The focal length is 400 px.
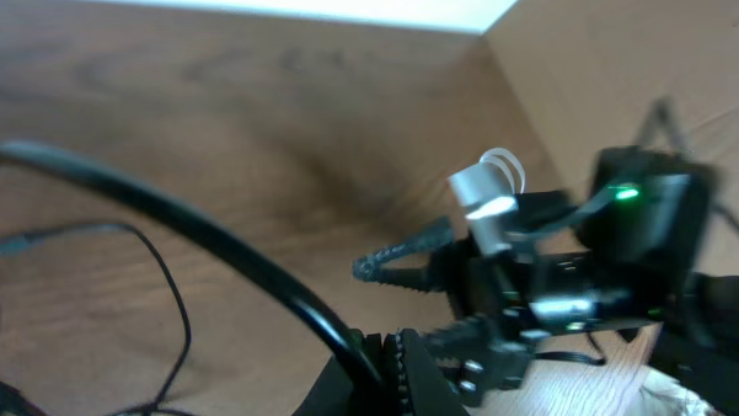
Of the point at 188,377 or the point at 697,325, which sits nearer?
the point at 697,325

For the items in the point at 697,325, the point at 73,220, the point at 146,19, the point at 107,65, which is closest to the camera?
the point at 697,325

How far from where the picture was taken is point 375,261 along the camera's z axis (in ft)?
0.96

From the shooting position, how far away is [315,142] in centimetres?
53.7

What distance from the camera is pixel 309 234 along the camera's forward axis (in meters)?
0.48

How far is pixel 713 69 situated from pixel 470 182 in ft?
2.28

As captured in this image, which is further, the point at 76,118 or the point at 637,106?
the point at 637,106

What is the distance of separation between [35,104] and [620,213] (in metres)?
0.49

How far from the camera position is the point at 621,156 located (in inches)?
9.72

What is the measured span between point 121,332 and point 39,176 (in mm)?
155

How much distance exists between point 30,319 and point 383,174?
410mm

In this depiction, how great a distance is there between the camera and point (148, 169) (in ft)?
1.34

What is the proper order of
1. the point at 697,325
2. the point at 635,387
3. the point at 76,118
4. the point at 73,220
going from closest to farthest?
the point at 697,325 < the point at 73,220 < the point at 76,118 < the point at 635,387

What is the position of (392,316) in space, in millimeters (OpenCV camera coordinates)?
(29, 135, 494)

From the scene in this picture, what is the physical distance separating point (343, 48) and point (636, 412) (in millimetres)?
802

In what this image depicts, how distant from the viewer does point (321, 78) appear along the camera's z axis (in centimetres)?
59.0

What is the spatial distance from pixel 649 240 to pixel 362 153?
1.306ft

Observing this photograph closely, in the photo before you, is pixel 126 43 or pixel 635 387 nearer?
pixel 126 43

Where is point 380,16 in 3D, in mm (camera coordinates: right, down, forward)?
(20, -342, 714)

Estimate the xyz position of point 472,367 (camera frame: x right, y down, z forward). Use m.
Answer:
(0.059, 0.091, 0.225)

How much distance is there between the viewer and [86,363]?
324 millimetres

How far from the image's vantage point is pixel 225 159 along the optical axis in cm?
45.9

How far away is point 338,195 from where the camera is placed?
0.52 metres
